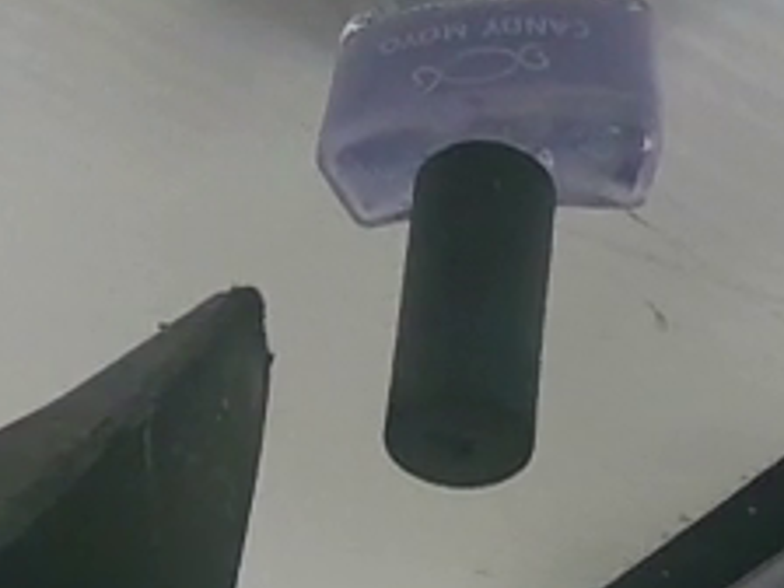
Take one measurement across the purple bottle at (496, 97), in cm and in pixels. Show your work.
Actual size: about 3.9 cm
Edges: (327, 108), (655, 88)
Apparent size = sqrt((655 - 327)^2 + (108 - 88)^2) = 329 px
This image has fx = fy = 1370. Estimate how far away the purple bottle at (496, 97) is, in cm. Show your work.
Distance = focal length * actual size / apparent size = 1370 * 3.9 / 329 = 16.2 cm
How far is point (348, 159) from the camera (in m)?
0.16
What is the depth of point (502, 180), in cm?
14.5
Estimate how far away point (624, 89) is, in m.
0.16
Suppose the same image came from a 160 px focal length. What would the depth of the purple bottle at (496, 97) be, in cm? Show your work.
Distance = focal length * actual size / apparent size = 160 * 3.9 / 329 = 1.9 cm
